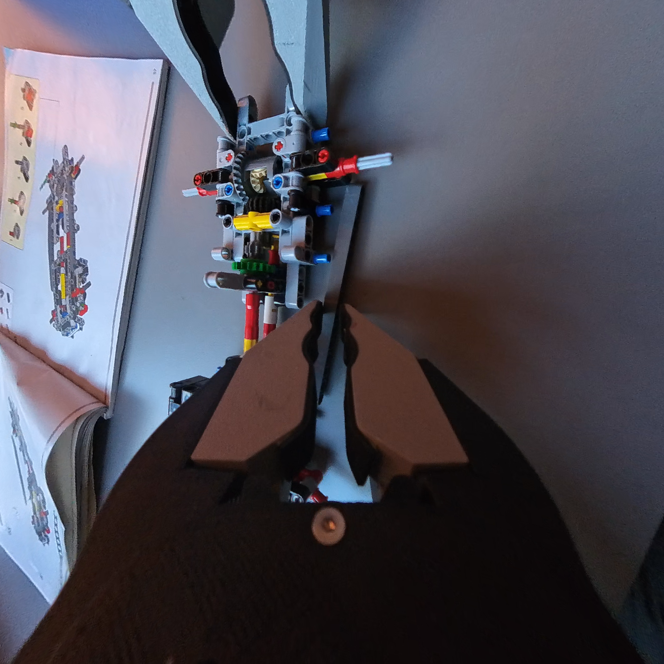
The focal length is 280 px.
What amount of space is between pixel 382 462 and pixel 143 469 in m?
0.055

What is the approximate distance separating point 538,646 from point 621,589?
0.140 metres

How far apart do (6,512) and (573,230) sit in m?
0.567

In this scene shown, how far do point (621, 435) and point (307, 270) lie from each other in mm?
161

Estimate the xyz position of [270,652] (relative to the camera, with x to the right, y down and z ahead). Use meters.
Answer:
(-0.008, 0.043, 0.038)

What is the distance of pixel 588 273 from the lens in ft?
0.377

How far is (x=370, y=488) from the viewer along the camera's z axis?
0.157 metres

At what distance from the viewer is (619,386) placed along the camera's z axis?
11.4 cm

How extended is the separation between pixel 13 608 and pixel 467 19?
686 millimetres

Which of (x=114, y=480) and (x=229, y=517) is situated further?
(x=114, y=480)

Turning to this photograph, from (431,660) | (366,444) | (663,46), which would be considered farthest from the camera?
(663,46)

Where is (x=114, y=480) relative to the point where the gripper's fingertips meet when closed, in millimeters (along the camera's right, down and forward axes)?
(-191, 145, 93)

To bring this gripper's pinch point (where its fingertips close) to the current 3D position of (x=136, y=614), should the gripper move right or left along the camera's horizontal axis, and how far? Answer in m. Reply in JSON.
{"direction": "left", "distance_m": 0.028}

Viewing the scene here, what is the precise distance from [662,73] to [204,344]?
0.253 metres

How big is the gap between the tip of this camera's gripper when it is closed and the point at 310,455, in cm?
9.0

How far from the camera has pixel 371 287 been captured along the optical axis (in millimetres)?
149

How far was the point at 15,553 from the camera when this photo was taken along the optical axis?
0.321 m

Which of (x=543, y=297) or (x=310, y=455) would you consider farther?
(x=543, y=297)

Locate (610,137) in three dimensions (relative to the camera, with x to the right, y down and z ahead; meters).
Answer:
(0.109, -0.076, 0.109)

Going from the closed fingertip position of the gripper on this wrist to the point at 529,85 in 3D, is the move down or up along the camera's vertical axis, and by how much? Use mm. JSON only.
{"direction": "up", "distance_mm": 89}

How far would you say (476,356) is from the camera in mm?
133

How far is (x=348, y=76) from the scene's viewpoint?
5.70 inches

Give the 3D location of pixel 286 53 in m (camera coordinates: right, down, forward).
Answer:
(-0.018, -0.113, 0.113)

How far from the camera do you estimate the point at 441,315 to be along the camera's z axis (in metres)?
0.137

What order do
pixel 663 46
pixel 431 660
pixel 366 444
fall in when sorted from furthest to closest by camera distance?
pixel 663 46
pixel 366 444
pixel 431 660

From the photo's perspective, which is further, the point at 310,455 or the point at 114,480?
the point at 114,480

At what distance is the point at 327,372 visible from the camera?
0.161 m
